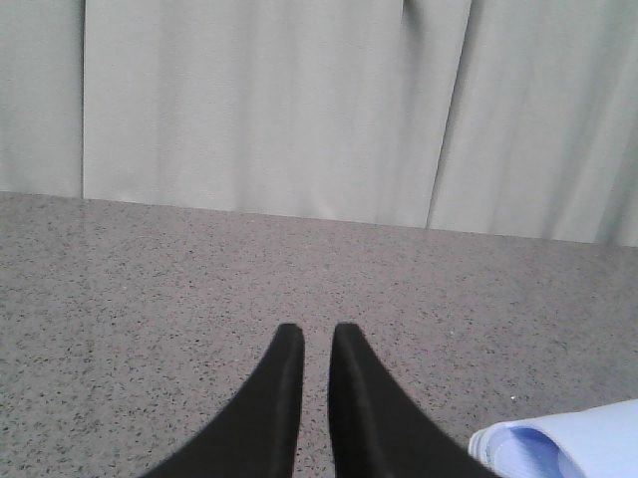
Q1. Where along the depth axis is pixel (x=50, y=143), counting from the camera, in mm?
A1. ~568 millimetres

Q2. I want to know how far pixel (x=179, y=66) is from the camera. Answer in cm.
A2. ~55 centimetres

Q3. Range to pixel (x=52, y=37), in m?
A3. ~0.52 metres

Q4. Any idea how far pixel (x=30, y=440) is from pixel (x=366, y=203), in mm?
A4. ~463 millimetres

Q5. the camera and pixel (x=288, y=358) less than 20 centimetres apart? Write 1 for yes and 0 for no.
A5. 1

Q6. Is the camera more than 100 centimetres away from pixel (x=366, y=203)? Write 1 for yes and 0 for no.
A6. 0

